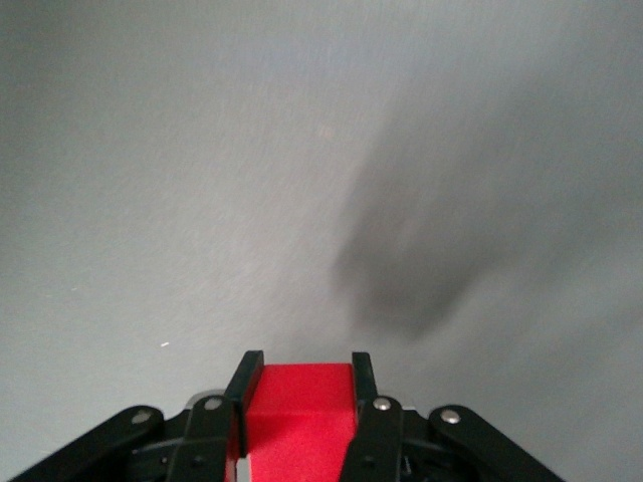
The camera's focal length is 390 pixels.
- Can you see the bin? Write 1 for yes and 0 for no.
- 0
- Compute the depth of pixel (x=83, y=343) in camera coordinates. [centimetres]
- Depth: 23.6 cm.
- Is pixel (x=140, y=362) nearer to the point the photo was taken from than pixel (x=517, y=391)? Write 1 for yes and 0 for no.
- 0
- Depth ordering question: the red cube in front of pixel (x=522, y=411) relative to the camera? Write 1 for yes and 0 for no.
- 1
